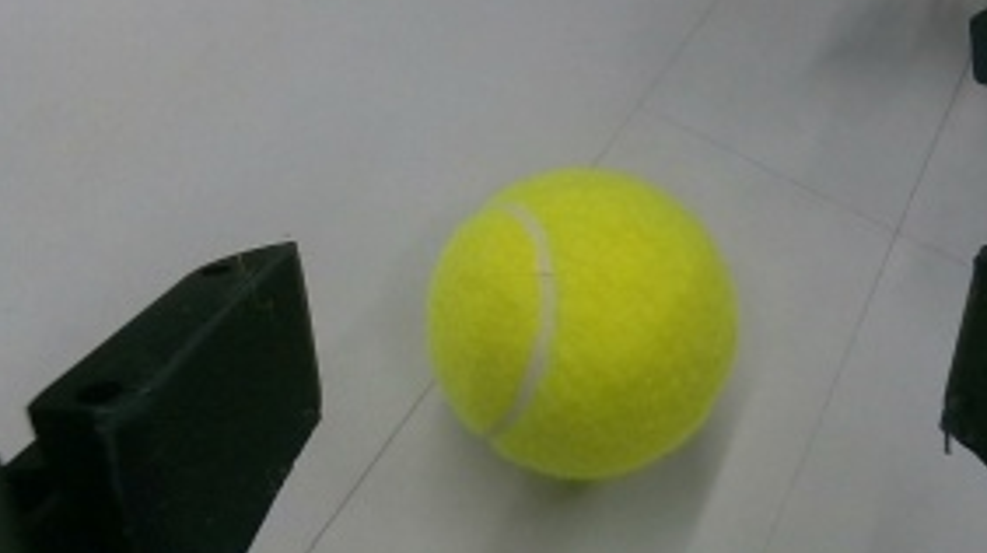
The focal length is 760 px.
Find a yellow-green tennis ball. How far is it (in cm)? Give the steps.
Location: (582, 288)
Edge pixels: (476, 217), (692, 433)
Size in pixels = √((692 − 476)² + (433 − 217)²) = 305 px
Actual size ≈ 6.1 cm
Distance from the camera = focal length × actual size ÷ size in pixels = 760 × 6.1 ÷ 305 = 15.2 cm
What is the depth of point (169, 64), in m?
0.235
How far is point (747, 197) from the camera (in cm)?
23.8
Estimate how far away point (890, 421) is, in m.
0.206
